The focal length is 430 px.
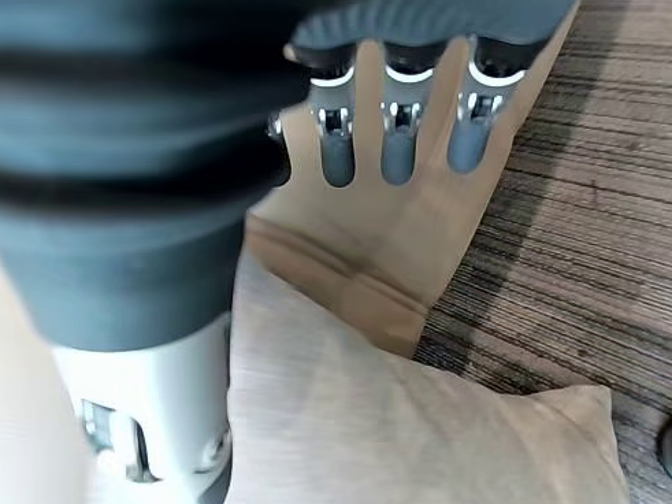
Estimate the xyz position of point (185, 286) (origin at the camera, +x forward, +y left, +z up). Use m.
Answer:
(0.060, 0.021, -0.005)

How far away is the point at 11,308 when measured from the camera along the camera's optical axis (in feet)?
0.462

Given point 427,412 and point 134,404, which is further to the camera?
point 427,412

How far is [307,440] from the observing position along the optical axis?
139 millimetres

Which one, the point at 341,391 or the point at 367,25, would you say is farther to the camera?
the point at 341,391

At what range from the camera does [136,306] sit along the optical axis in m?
0.057

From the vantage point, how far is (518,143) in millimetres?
462

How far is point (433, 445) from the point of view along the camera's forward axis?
0.168 m

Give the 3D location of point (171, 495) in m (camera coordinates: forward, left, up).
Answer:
(0.080, 0.032, -0.047)

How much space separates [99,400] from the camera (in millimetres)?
67

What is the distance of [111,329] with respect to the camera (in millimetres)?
59

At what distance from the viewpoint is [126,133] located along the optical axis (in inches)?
1.82

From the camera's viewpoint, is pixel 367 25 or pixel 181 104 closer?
pixel 181 104

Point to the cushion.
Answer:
(416,463)

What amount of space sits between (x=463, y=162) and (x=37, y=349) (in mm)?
179

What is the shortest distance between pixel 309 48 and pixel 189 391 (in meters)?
0.076

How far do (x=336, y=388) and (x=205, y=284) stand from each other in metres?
0.100

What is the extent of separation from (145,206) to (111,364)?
2.8 cm
